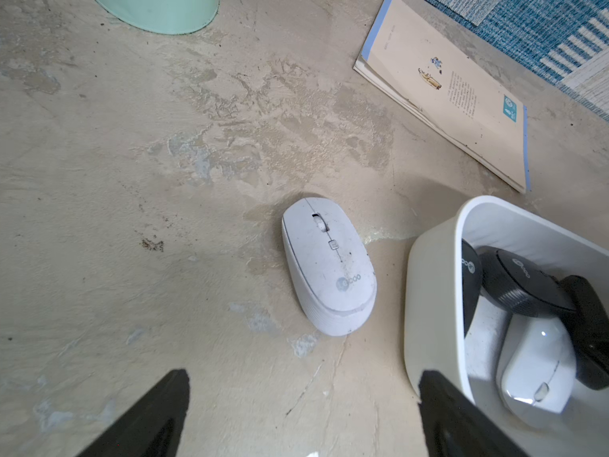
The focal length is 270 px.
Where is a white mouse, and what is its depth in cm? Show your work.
Position in the image: (328, 261)
Opposite edges: (308, 197), (350, 331)
Size in pixels = √((350 − 308)² + (331 − 197)²) = 140 px
Real size ≈ 9.7 cm
Depth = focal length × real size / size in pixels = 270 × 9.7 / 140 = 18.7 cm
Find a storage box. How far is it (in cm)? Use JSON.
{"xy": [602, 438], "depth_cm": 23.1}
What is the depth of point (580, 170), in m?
0.41
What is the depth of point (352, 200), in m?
0.24
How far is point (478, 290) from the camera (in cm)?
22.1
